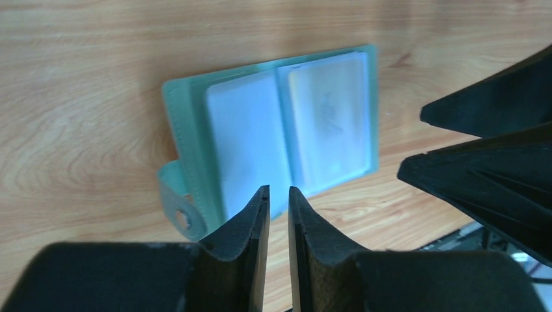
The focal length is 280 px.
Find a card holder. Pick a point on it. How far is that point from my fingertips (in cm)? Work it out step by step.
Where the fingertips would meet: at (278, 191), depth ≈ 14.9 cm
Card holder: at (273, 120), depth ≈ 18.0 cm
Ahead = object depth - fingertip depth = 18.0 - 14.9 = 3.1 cm
Right of the fingertips ≈ -0.4 cm
Down from the fingertips ≈ -4.2 cm
Total distance = √(ahead² + right² + down²) = √(3.1² + (-0.4)² + (-4.2)²) = 5.2 cm
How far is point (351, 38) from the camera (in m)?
0.20
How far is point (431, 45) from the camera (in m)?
0.24
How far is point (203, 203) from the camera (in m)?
0.17
